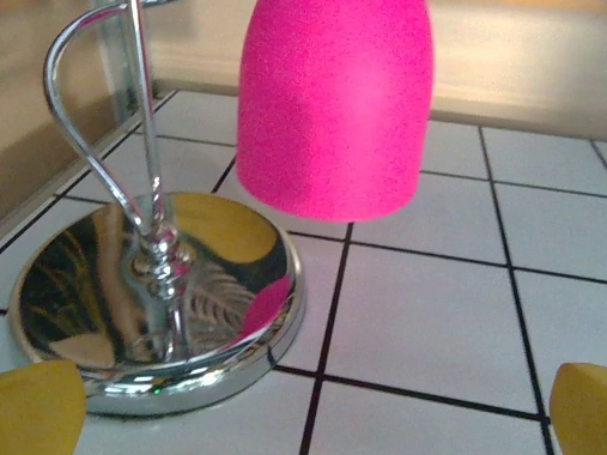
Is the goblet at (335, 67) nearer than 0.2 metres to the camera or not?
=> Yes.
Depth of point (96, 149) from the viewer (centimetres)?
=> Maybe 40.7 centimetres.
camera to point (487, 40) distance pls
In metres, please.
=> It's about 0.426 metres away.
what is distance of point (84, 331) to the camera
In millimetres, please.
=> 213 millimetres or so.
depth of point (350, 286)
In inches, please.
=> It's 10.6 inches away.
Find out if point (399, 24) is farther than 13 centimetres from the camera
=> Yes.
